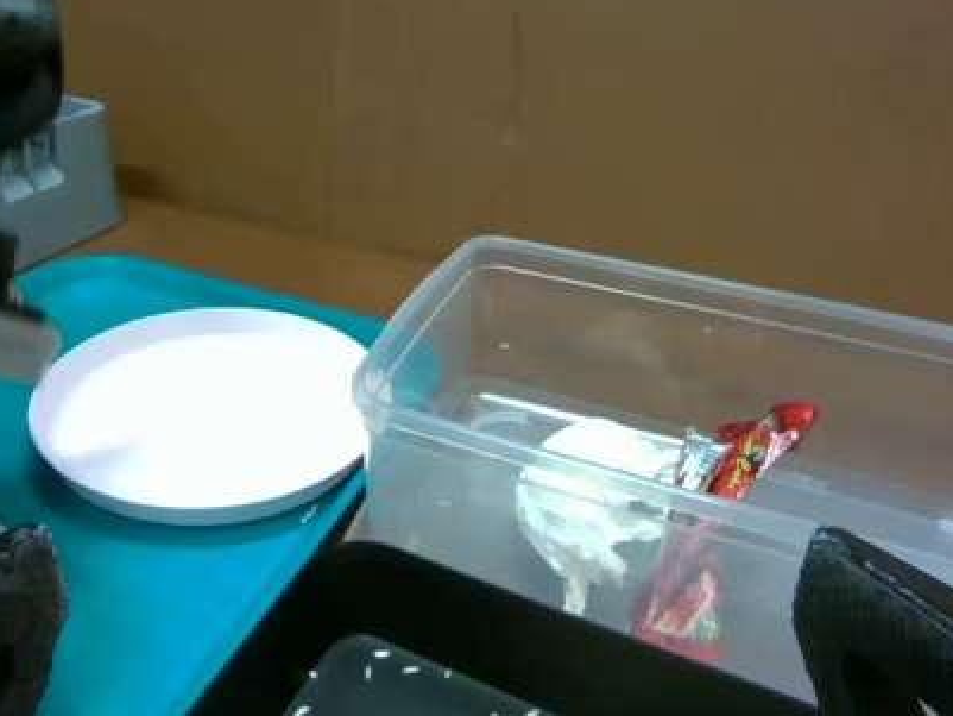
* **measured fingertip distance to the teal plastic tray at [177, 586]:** 26.6 cm
